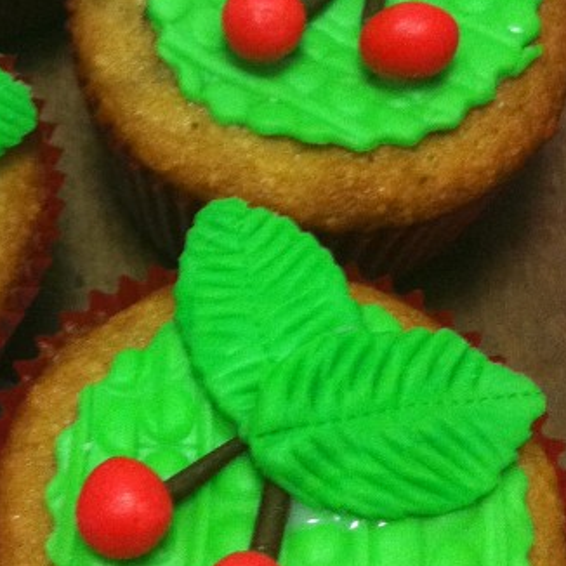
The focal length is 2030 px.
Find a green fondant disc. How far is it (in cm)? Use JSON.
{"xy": [335, 565], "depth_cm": 21.6}
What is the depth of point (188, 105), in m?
0.250
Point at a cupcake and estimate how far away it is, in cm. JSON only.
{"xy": [278, 558], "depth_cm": 21.5}
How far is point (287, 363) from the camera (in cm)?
22.0
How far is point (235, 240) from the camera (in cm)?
22.6
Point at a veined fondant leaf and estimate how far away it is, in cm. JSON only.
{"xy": [388, 422], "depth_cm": 21.8}
